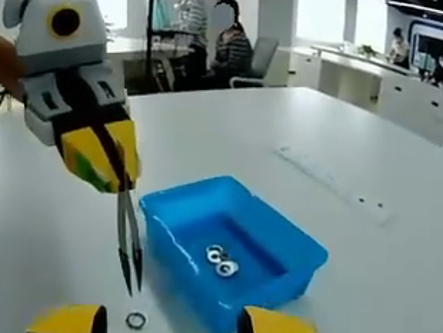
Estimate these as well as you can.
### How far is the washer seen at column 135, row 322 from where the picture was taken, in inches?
~8.9 inches

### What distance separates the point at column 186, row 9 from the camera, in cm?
~212.6 centimeters

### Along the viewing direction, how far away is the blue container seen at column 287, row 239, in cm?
~29.7 centimeters

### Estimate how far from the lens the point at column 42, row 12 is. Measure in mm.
~172 millimeters

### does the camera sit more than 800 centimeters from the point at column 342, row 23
No

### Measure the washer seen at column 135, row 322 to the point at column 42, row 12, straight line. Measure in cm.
~26.3 centimeters

